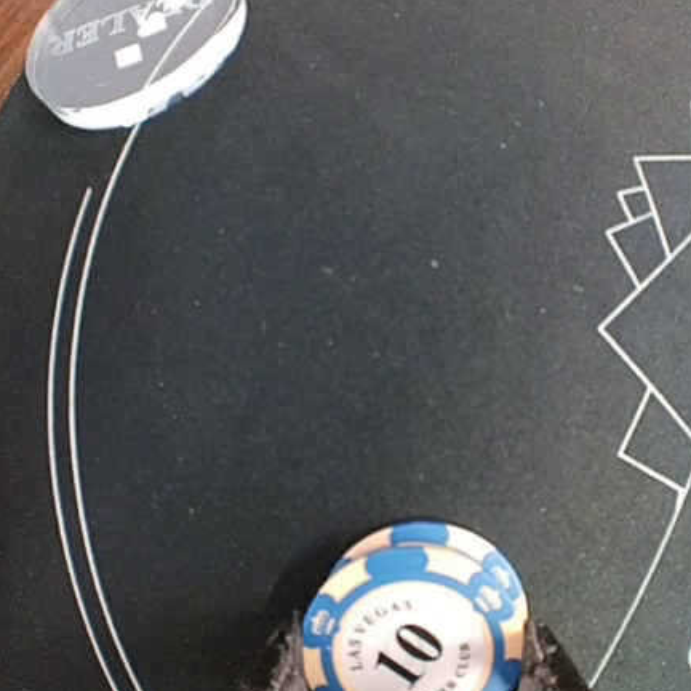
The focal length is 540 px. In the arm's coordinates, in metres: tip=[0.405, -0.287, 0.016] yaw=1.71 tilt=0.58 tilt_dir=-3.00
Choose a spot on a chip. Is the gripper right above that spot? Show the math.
Chip: at (413, 631)
Spot straight below the gripper: (413, 650)
Offset right in the picture ≈ -0.001 m
Offset up in the picture ≈ 0.008 m
Picture right, in the arm's axes = (cos(yaw), sin(yaw)) = (cos(1.71), sin(1.71)) = (-0.139, 0.990)
Picture up, in the arm's axes = (-sin(yaw), cos(yaw)) = (-0.990, -0.139)
Move = offset right × picture right + offset up × picture up = -0.001 × (-0.139, 0.990) + 0.008 × (-0.990, -0.139) = (-0.008, -0.002) m
Target = tip + move = (0.405, -0.287) + (-0.008, -0.002) = (0.397, -0.289) m
Length of the move = √((-0.008)² + (-0.002)²) = 0.008 m
Lined up (within 0.02 m)? 0.008 < 0.02, so yes
